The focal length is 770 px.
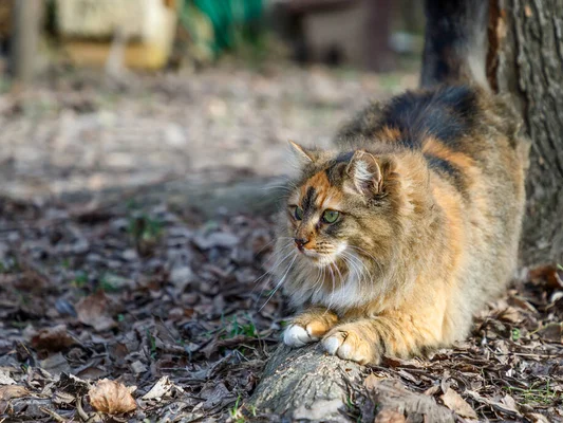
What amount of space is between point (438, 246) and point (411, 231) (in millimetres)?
218

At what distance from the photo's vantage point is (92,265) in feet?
20.3

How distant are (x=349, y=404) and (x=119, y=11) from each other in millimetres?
10671

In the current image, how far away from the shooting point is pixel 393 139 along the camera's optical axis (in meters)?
4.75

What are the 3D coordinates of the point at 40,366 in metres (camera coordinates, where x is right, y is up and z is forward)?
(-1.41, -0.90, 4.51)

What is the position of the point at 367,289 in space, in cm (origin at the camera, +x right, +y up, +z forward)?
(44, -40, 396)

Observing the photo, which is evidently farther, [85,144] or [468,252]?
[85,144]

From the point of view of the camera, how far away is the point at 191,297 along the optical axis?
5.48 meters

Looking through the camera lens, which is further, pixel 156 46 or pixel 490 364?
pixel 156 46

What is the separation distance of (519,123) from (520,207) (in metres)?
0.57

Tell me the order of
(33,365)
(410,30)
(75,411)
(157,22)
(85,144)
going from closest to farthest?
(75,411), (33,365), (85,144), (157,22), (410,30)

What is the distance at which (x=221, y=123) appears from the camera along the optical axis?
34.6 ft

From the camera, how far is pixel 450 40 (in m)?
5.49

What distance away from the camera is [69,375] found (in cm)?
404

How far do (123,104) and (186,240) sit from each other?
5.28 meters

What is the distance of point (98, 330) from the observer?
16.6 ft

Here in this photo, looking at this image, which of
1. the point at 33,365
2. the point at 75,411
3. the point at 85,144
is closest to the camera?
the point at 75,411

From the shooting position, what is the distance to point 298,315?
4.08 m

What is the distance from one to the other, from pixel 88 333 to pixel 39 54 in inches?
344

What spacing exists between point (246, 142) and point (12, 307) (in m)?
4.72

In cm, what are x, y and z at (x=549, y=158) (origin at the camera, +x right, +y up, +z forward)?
(186, 37, 531)

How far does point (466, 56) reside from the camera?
17.7 feet
